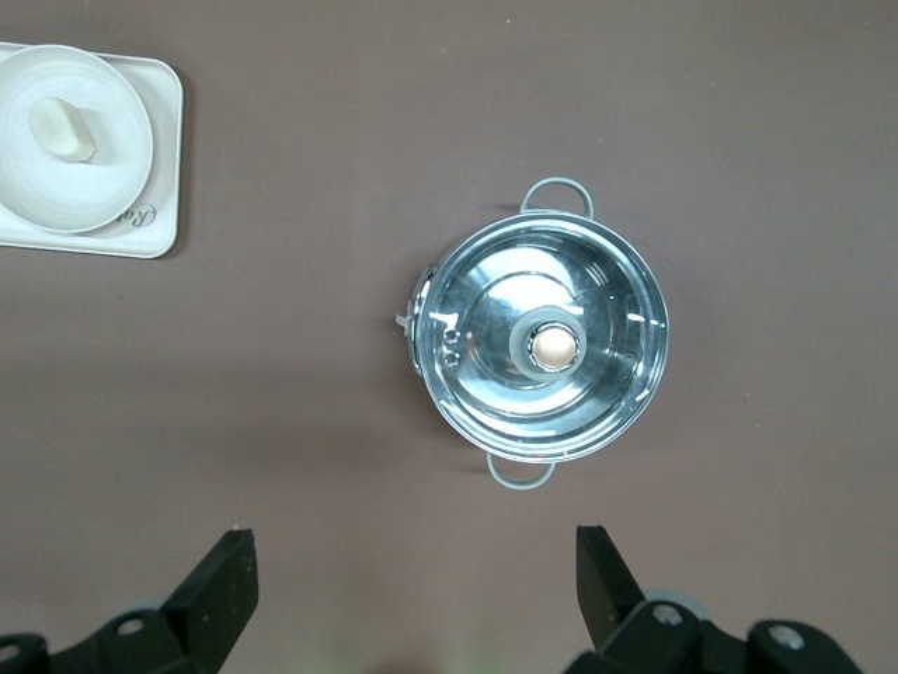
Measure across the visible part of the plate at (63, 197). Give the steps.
Real size ~ 20.1 cm
Edges: (76, 49), (76, 232)
Size in pixels = 232 - 49 = 183 px
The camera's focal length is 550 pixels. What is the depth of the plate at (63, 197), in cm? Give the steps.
Distance = focal length * real size / size in pixels = 550 * 20.1 / 183 = 60.4 cm
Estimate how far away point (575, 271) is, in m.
0.595
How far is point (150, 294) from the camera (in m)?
0.635
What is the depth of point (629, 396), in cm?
54.7
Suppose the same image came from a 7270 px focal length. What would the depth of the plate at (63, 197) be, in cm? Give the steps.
Distance = focal length * real size / size in pixels = 7270 * 20.1 / 183 = 798.5 cm
